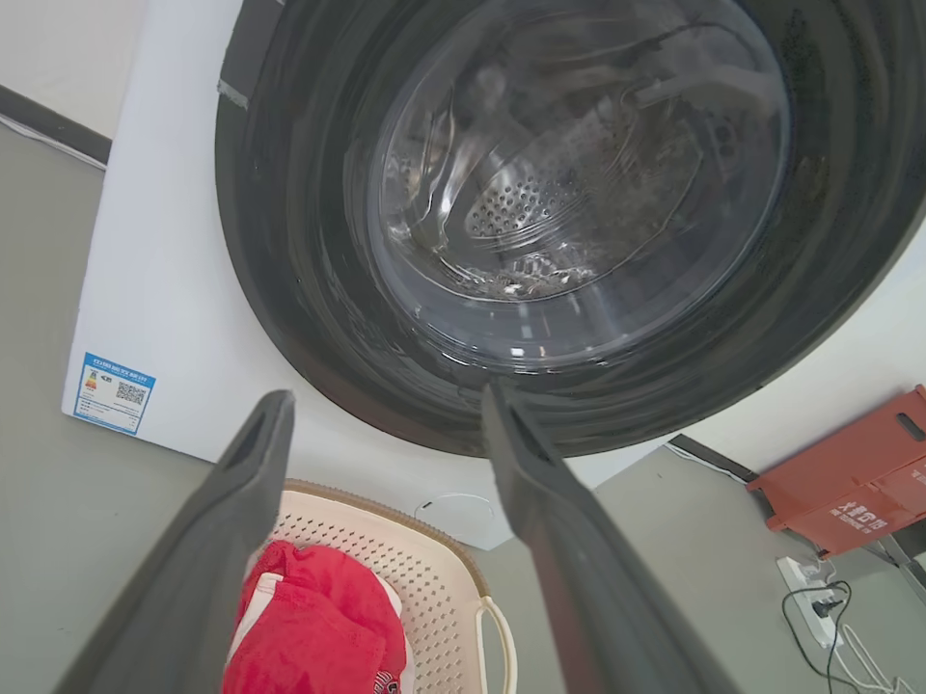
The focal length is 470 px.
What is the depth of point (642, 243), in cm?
40.6
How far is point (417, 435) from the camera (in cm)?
47.8
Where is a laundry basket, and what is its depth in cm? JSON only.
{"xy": [411, 555], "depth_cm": 52.8}
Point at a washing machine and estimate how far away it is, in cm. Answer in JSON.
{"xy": [578, 199], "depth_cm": 39.1}
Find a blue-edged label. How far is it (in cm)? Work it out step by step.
Position in the image: (115, 388)
Edge pixels: (80, 383), (145, 408)
Apparent size = sqrt((145 - 80)**2 + (408 - 383)**2) = 70 px
True size ~ 7.5 cm
Distance = focal length * true size / apparent size = 470 * 7.5 / 70 = 50.4 cm
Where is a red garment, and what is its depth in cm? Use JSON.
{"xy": [321, 647], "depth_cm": 44.3}
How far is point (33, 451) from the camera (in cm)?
52.4
